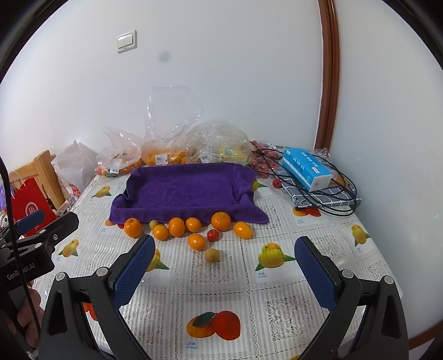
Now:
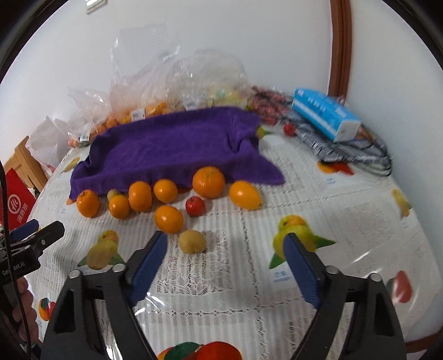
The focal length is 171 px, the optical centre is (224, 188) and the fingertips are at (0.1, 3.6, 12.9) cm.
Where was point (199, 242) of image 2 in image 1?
[217, 255]
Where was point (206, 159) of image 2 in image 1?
[218, 205]
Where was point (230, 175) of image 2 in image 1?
[234, 217]
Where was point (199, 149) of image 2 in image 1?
[213, 197]
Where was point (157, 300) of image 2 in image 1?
[190, 287]
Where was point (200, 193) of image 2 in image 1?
[216, 227]
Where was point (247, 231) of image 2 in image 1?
[243, 251]
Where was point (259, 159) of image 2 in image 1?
[253, 208]
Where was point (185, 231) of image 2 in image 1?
[207, 250]
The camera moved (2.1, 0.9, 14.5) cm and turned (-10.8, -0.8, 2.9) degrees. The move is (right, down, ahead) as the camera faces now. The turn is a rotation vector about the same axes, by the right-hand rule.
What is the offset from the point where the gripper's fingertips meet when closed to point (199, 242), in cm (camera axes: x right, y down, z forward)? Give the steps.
In image 1: (217, 255)
Lens distortion: small
Without the rotation = (217, 255) rotated by (10.8, 0.8, -2.9) degrees = (222, 220)
Shift in x = 222 - 199 = 23 px
Pixels from centre = 222 - 224 = -2 px
Depth = (focal length · move right - pixels from centre · move ahead) / shift = (171 · 2.1 - (-2) · 14.5) / 23 = (359.1 - (-29)) / 23 = 388.1 / 23 = 16.9 cm
Right of the camera ≈ -2.6 cm
Down from the camera ≈ 5.5 cm
Offset = (right, down, depth) - fingertips = (-2.6, 5.5, 16.9) - (0.1, 3.6, 12.9) = (-2.7, 1.9, 4.0) cm
Between the fingers? no
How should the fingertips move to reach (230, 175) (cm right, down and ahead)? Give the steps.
In image 1: (234, 217)
Lens distortion: small
Without the rotation = (234, 217) rotated by (10.8, 0.8, -2.9) degrees = (237, 184)
Shift in y = 184 - 175 = 9 px, too small to triangulate
Estimated depth ≈ 24.0 cm
Right of the camera = (x - centre x) · depth / focal length = (230 - 224) · 24.0 / 171 = 0.8 cm
Down from the camera = (y - centre y) · depth / focal length = (175 - 188) · 24.0 / 171 = -1.8 cm
Offset = (right, down, depth) - fingertips = (0.8, -1.8, 24.0) - (0.1, 3.6, 12.9) = (0.7, -5.4, 11.1) cm
Between the fingers? no
